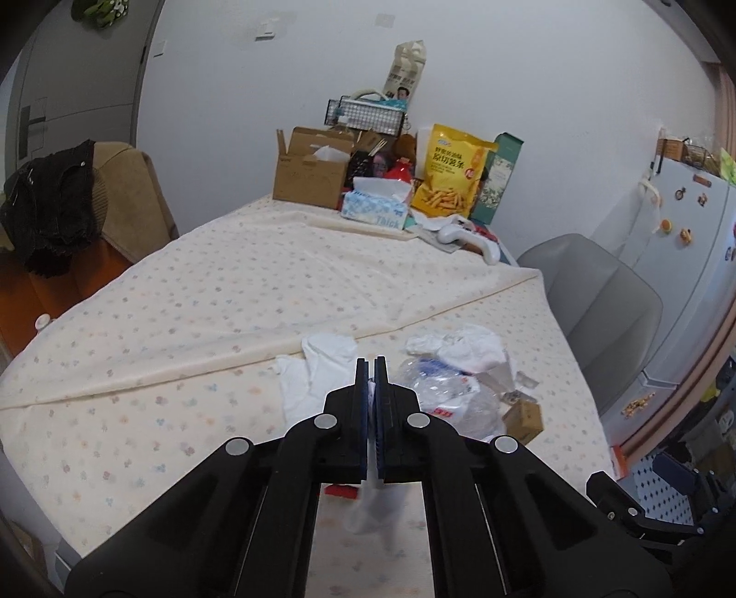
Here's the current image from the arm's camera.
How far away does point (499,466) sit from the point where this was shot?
57 millimetres.
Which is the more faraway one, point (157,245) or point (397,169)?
Point (397,169).
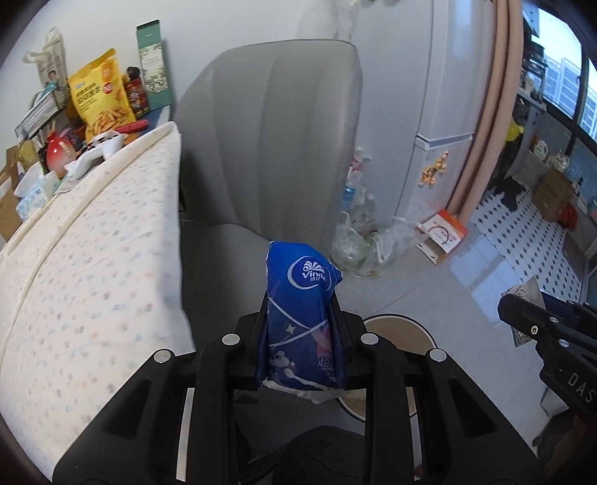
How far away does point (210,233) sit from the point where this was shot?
600 millimetres.
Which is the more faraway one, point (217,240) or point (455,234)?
Point (455,234).
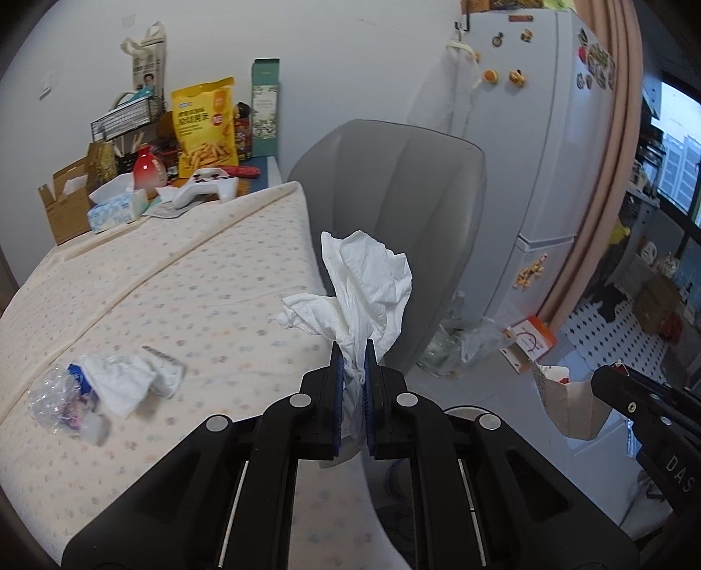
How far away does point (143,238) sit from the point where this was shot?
384 millimetres.
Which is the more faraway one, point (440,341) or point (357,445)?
Point (440,341).
